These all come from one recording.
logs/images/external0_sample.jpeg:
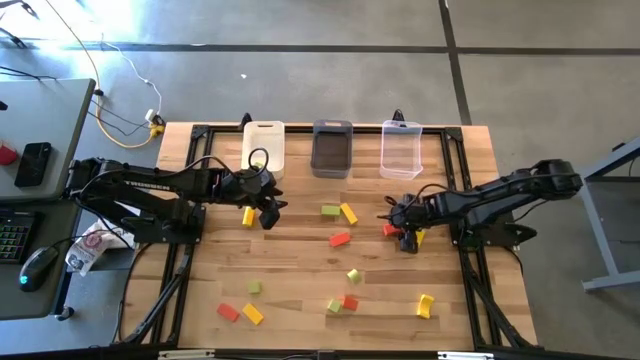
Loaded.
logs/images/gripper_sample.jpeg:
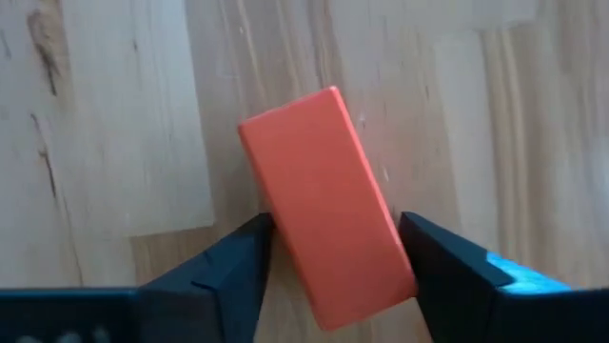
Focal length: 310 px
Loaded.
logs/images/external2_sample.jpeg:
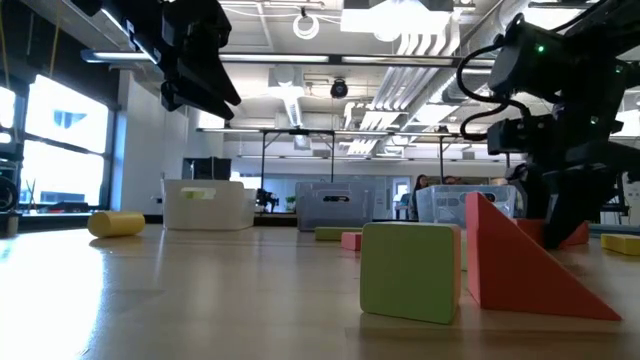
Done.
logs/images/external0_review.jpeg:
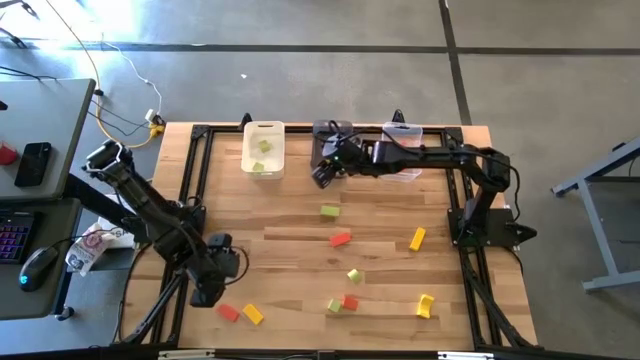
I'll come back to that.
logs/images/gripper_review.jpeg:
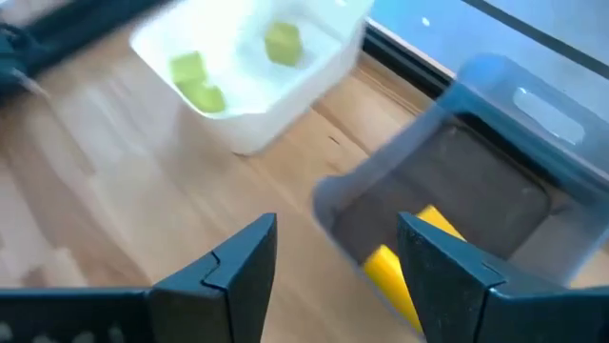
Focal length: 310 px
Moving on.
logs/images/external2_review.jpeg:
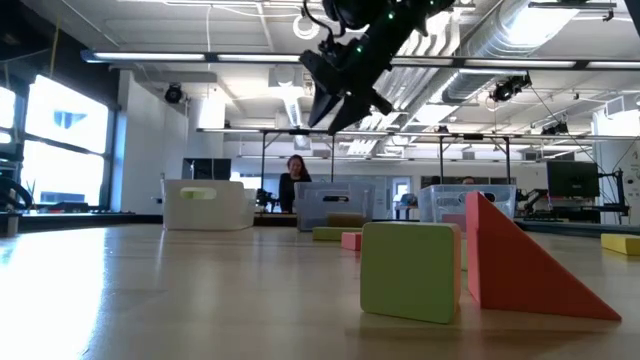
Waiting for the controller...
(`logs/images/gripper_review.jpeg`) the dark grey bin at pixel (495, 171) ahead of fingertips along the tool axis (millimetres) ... 179
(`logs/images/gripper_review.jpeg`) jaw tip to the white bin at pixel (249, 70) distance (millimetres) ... 296
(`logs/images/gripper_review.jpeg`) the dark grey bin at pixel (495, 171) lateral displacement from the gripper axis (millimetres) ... right by 166
